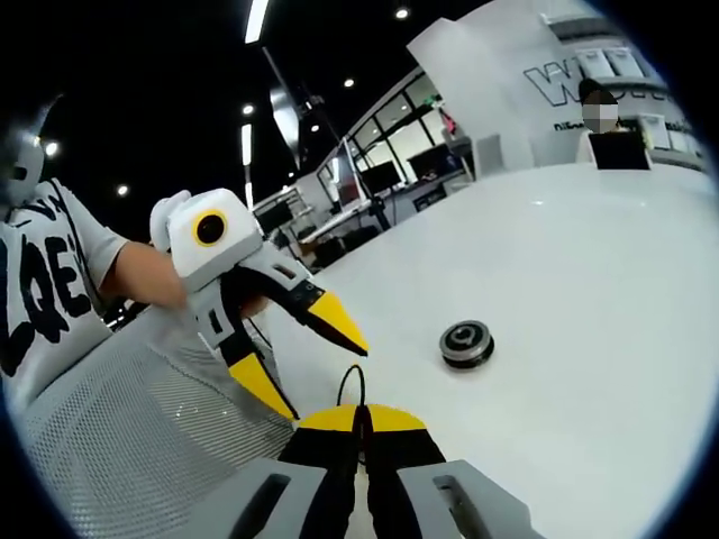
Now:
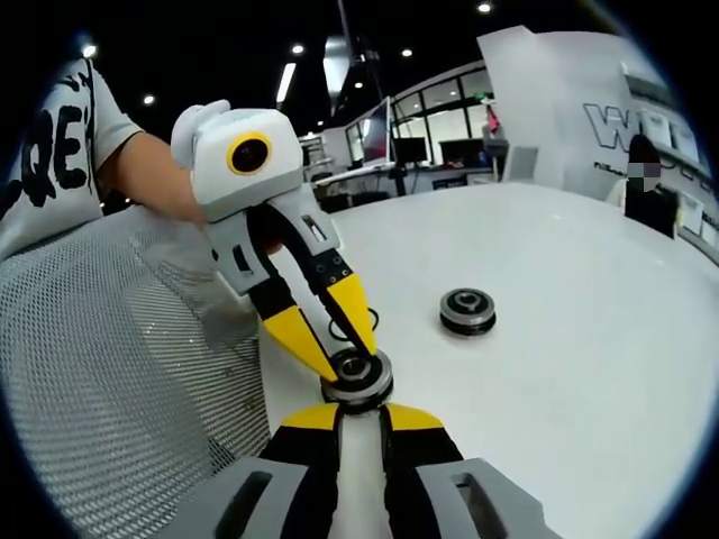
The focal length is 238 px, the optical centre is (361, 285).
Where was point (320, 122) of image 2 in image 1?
[291, 174]
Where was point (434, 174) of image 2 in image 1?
[411, 194]
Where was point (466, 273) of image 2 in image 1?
[460, 300]
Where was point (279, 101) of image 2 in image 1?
[246, 164]
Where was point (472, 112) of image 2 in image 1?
[427, 120]
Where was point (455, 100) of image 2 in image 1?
[408, 113]
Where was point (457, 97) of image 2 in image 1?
[409, 109]
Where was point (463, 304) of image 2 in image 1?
[460, 341]
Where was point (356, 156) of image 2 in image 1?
[334, 197]
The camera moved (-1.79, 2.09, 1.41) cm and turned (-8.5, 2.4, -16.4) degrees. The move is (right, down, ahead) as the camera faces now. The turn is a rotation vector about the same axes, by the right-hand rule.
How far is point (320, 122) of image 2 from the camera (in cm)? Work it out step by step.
Match in image 1: (291, 174)
Lens distortion: too large to triangulate
Estimated depth ≈ 392.9 cm
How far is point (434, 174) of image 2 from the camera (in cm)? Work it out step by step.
Match in image 1: (411, 194)
Lens distortion: too large to triangulate
Estimated depth ≈ 180.5 cm
